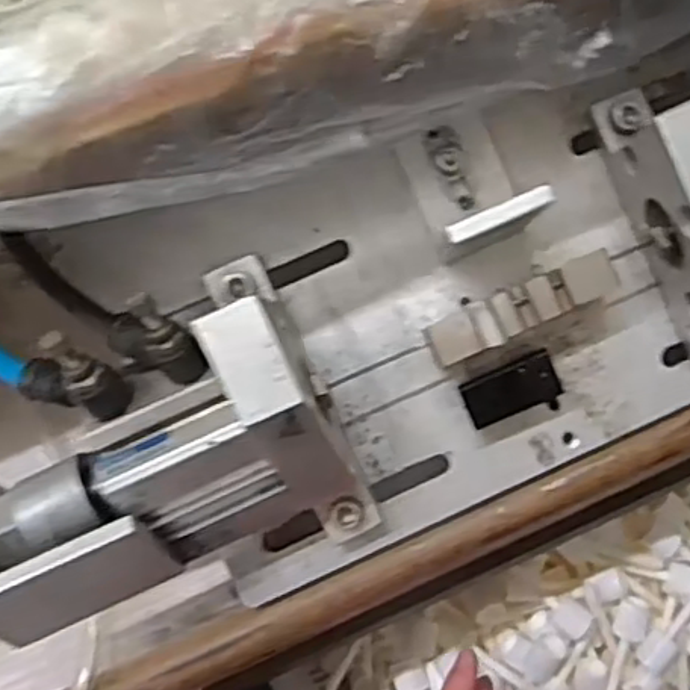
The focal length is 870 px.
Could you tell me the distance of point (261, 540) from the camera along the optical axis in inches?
13.46

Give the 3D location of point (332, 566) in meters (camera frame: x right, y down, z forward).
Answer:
(-0.003, 0.087, 0.340)

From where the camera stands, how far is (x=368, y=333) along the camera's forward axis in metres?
0.336

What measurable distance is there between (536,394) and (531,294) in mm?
39

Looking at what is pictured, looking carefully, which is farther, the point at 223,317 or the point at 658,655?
the point at 658,655

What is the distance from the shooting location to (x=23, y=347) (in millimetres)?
410

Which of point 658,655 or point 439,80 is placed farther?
point 658,655

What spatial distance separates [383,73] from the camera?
0.239 metres

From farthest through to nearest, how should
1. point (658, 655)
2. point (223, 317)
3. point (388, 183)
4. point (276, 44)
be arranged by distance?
point (658, 655), point (388, 183), point (223, 317), point (276, 44)

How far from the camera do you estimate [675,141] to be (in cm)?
26.3

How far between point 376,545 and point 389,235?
12.0 cm

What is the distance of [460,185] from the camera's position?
1.090 feet

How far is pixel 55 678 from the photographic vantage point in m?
0.358

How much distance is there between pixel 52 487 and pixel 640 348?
8.55 inches

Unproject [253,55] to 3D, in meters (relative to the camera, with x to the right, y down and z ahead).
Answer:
(-0.021, -0.073, 0.231)

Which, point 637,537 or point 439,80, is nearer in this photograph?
point 439,80

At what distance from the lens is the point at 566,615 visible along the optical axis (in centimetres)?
46.1

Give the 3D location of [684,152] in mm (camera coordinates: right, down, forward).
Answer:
(107, -61, 263)

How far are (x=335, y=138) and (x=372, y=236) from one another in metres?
0.073

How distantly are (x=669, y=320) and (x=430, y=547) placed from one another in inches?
5.13

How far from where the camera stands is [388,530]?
1.097 feet

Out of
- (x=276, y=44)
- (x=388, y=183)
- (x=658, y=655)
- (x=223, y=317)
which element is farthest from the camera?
(x=658, y=655)

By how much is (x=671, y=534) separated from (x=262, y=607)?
0.248 metres
